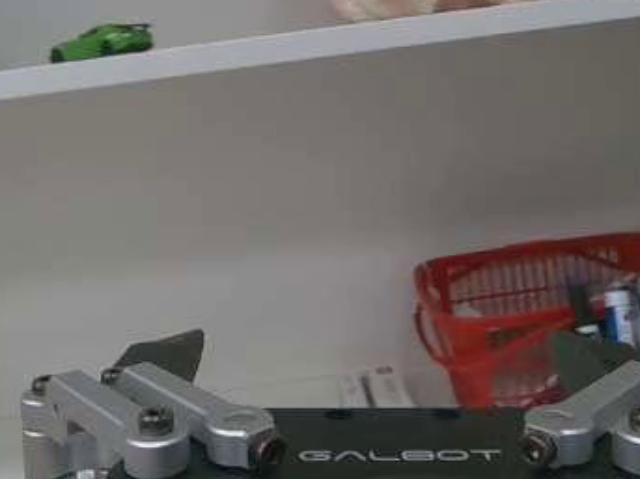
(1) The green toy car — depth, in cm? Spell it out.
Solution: fifty-one centimetres
